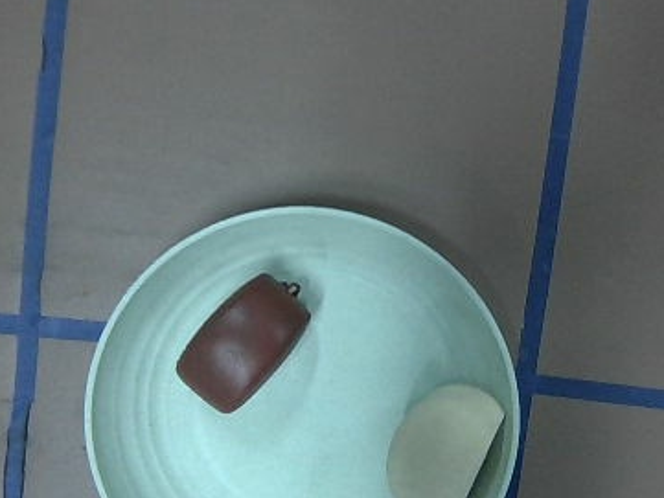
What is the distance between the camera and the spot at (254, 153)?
About 41.3 cm.
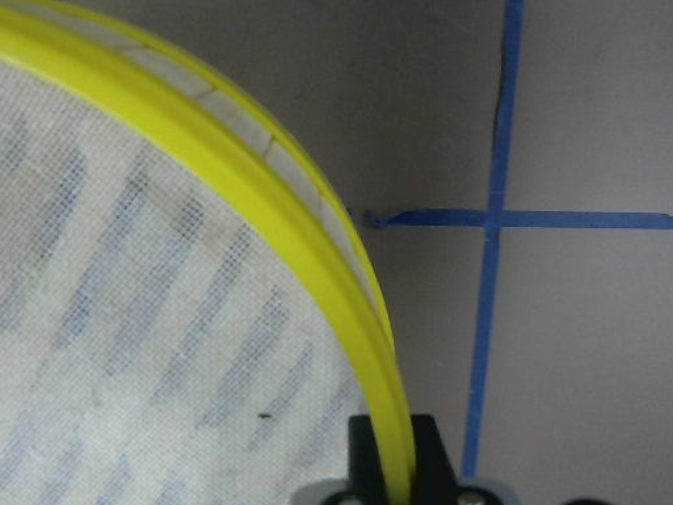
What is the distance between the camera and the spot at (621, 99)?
About 33.9 cm.
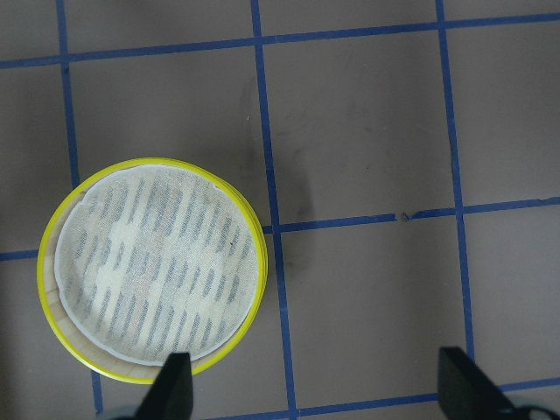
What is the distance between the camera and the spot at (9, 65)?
About 50.1 cm.
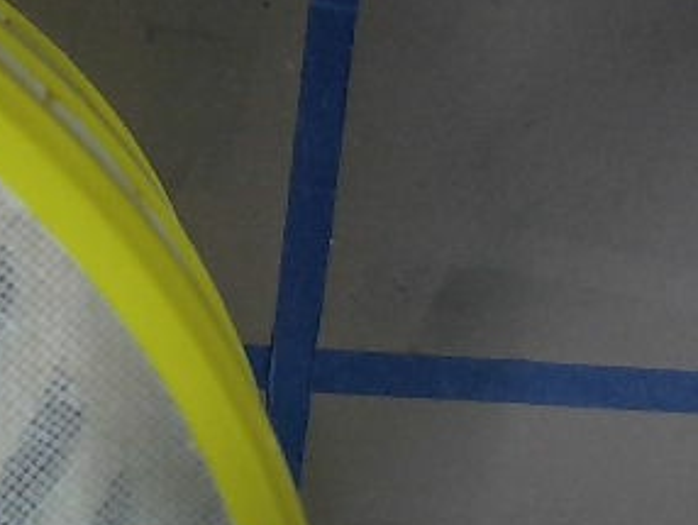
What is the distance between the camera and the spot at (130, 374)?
About 15.2 cm.
